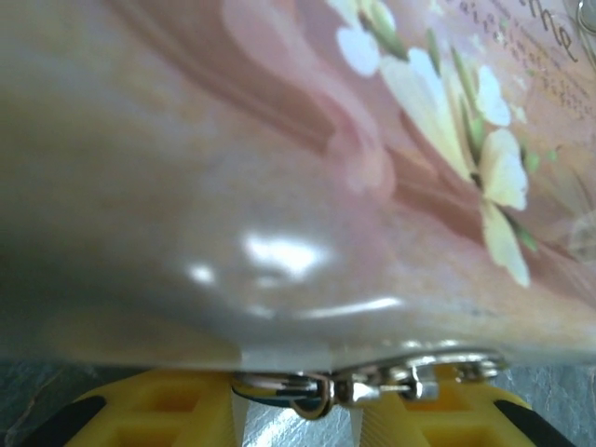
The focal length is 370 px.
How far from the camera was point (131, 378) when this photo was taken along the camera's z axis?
0.071 metres

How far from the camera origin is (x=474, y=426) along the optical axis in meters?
0.058

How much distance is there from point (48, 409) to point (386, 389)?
0.071m

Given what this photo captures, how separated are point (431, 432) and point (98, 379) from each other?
0.239ft

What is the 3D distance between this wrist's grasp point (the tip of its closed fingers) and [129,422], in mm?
45

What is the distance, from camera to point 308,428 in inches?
4.47

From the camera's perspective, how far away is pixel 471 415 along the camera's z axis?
0.059m

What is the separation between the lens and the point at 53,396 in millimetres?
79

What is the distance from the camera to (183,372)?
74 mm

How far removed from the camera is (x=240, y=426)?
83 mm

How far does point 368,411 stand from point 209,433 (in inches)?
1.19

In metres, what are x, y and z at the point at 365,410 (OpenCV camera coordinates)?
(0.014, 0.036, 0.071)

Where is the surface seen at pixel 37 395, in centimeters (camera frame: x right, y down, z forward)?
(-5.5, 3.7, 7.8)

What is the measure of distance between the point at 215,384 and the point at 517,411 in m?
0.053

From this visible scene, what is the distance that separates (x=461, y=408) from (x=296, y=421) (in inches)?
2.49

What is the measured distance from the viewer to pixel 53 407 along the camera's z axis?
7.9 centimetres

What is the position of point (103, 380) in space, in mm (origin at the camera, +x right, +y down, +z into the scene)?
(-45, 37, 85)

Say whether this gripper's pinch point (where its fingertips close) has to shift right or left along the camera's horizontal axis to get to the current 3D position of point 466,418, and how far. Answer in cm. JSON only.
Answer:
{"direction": "right", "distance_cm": 2.7}

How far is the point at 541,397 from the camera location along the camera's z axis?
202 mm
